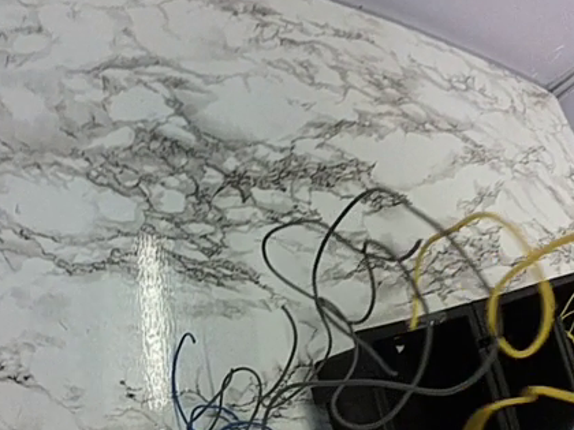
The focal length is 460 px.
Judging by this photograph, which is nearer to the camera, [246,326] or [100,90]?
[246,326]

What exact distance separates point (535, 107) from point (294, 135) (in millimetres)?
575

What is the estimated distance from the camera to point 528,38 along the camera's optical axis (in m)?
0.750

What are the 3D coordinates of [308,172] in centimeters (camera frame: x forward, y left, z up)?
(43.6, -2.0, 4.0)

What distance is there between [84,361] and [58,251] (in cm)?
8.0

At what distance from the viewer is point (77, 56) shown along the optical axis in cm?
37.8

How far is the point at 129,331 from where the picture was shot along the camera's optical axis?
0.299 m

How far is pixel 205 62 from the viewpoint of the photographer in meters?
0.443

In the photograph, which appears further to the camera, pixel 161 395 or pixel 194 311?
pixel 194 311

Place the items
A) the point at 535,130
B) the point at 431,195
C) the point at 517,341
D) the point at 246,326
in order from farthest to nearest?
the point at 535,130 → the point at 431,195 → the point at 517,341 → the point at 246,326

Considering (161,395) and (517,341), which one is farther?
(517,341)

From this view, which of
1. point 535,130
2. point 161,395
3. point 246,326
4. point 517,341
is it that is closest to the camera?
point 161,395

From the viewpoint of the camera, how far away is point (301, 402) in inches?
12.95

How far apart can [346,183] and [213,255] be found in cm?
16.2

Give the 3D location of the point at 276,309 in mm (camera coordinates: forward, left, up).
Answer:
(357, 8, -74)

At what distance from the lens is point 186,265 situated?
341 mm

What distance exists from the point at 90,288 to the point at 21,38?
0.249m

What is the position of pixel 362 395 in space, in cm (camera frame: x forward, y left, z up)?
(28.4, -5.0, -11.8)

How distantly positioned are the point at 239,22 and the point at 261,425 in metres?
0.416

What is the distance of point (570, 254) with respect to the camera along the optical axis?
1.969 feet

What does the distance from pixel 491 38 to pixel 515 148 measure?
0.772 feet

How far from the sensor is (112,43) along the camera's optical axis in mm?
403

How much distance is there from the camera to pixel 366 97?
0.530 metres
